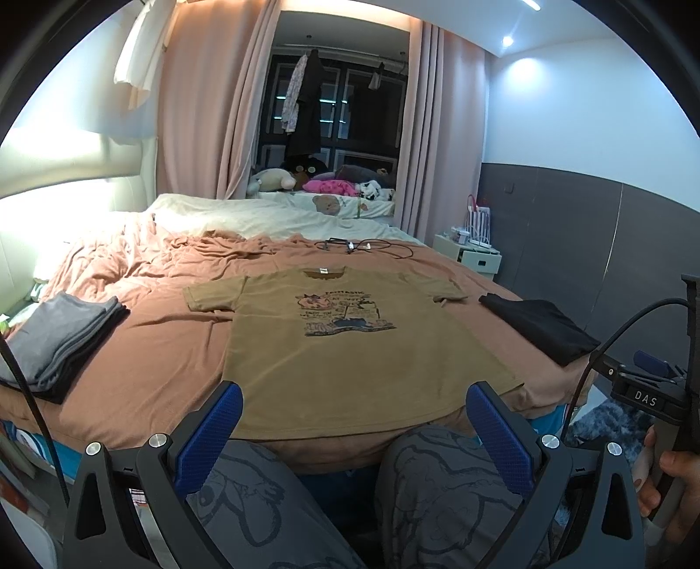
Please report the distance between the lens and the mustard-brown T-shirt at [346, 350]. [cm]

The depth is 49 cm.

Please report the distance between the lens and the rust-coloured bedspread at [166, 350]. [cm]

The depth is 42 cm.

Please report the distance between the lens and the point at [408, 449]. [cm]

The depth is 30 cm.

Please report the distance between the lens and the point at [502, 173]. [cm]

The depth is 179 cm.

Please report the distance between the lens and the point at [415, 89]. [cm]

The depth is 153 cm.

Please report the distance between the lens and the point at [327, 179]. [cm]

The depth is 210 cm.

